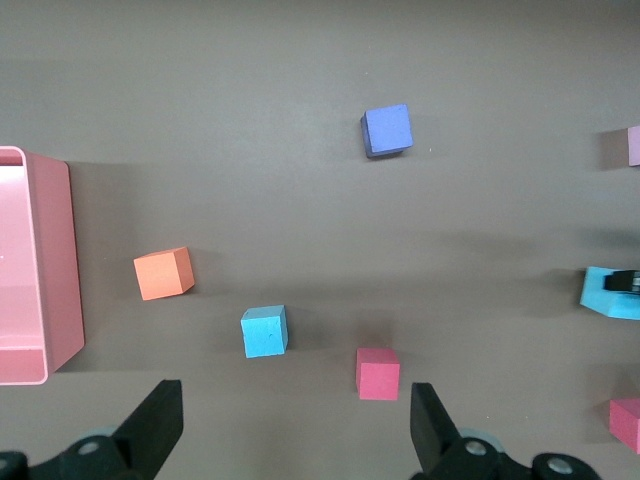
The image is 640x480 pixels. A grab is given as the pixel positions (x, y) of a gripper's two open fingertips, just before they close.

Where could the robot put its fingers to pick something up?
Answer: [[358, 137], [412, 127]]

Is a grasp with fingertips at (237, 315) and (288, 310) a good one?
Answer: Yes

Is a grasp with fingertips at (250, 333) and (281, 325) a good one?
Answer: No

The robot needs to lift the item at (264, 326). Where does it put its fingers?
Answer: [[241, 332], [290, 327]]

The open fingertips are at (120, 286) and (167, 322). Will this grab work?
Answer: No

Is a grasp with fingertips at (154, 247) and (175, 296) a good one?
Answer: Yes

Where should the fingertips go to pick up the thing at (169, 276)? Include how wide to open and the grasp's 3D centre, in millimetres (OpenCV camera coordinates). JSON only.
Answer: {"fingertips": [[160, 244], [171, 299]], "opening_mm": 86, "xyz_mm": [-238, 43, 586]}

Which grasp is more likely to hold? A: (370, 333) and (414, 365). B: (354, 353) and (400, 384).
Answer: B

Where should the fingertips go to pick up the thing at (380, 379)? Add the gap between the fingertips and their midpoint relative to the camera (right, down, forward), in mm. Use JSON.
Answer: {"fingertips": [[350, 364], [400, 381]], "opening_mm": 86, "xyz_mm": [84, 205, 614]}

